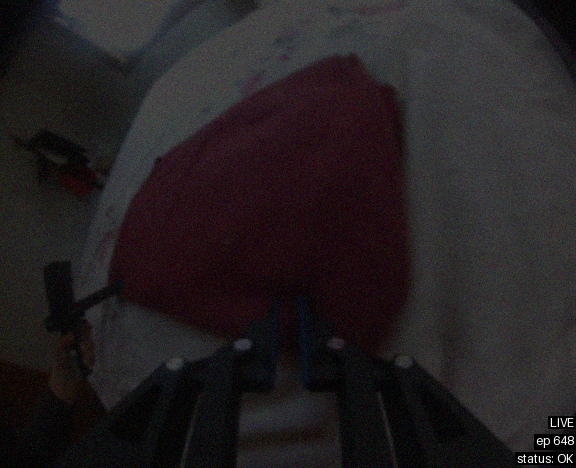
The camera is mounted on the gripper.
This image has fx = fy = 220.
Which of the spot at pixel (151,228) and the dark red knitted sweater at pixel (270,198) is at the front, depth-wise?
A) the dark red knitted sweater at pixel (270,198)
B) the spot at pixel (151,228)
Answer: A
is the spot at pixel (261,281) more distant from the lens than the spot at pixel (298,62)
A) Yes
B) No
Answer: B
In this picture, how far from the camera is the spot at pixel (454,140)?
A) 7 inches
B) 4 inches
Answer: B
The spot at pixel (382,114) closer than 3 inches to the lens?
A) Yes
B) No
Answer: B
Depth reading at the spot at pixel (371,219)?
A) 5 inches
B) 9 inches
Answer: A
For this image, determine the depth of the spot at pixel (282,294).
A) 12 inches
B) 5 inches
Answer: B
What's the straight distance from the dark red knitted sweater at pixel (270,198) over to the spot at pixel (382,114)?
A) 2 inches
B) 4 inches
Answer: B
